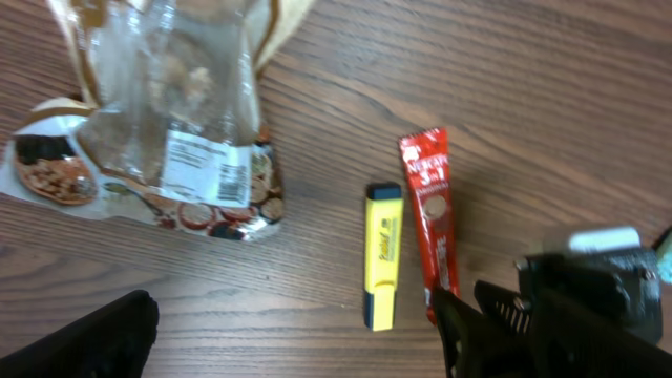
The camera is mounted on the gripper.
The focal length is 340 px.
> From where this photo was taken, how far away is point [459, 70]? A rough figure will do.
22 cm
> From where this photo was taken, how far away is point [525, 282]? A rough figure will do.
16 cm
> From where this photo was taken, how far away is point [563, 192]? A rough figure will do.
27 cm
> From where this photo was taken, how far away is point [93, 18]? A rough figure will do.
17 cm
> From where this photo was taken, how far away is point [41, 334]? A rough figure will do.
23 cm
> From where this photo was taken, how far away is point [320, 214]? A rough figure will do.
24 cm
